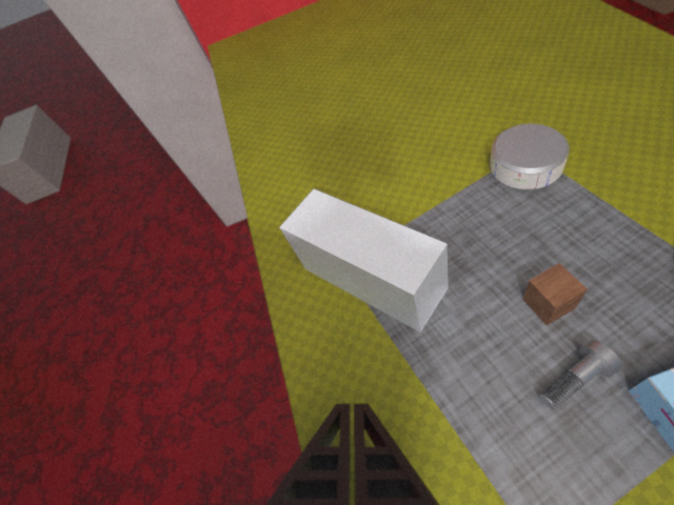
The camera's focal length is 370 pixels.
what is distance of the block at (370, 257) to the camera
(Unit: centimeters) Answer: Approx. 34.3 centimeters.
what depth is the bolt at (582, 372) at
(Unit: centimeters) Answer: Approx. 30.0 centimeters.
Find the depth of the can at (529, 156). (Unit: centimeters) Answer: Approx. 42.4 centimeters.
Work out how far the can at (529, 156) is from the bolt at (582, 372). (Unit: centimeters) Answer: Approx. 24.7 centimeters.
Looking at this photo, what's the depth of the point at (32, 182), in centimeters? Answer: Approx. 176.8 centimeters.
